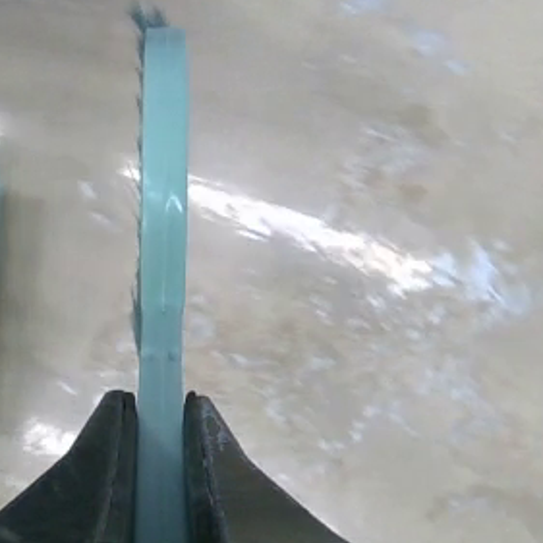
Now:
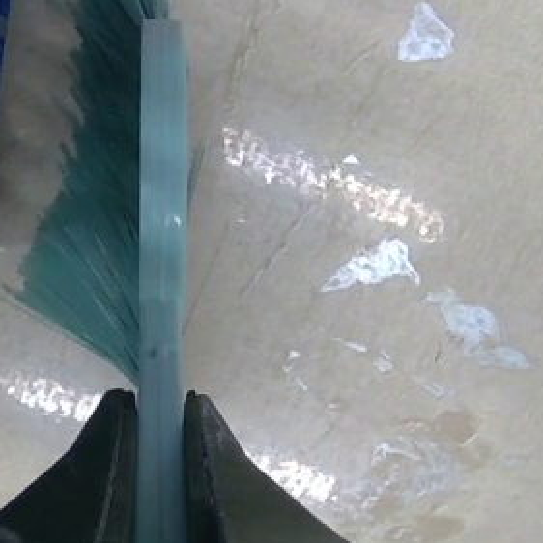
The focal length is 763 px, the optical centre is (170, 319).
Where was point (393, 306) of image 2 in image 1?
[370, 30]
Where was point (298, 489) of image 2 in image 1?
[311, 164]
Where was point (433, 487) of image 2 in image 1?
[406, 162]
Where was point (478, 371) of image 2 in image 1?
[431, 76]
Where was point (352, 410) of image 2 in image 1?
[346, 104]
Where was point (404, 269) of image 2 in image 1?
[376, 5]
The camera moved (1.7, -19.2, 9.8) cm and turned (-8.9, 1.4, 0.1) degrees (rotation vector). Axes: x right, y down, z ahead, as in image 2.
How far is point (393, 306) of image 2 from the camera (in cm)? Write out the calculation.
Match in image 1: (370, 30)
Lens distortion: small
Corrected for the turn = (370, 30) rotated by (8.9, -1.4, -0.1) degrees = (364, -113)
Disparity in y = -113 − 306 = -419 px
Pixels from centre = -113 − 319 = -432 px
Depth = (focal length × move down − pixels from centre × move ahead) / disparity = (763 × (-19.2) − (-432) × 9.8) / (-419) = (-14649.6 − (-4233.6)) / (-419) = -10416 / (-419) = 24.9 cm
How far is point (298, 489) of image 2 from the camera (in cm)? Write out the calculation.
Match in image 1: (311, 164)
Lens distortion: small
Corrected for the turn = (311, 164) rotated by (8.9, -1.4, -0.1) degrees = (297, 36)
Disparity in y = 36 − 489 = -453 px
Pixels from centre = 36 − 319 = -283 px
Depth = (focal length × move down − pixels from centre × move ahead) / disparity = (763 × (-19.2) − (-283) × 9.8) / (-453) = (-14649.6 − (-2773.4)) / (-453) = -11876.2 / (-453) = 26.2 cm
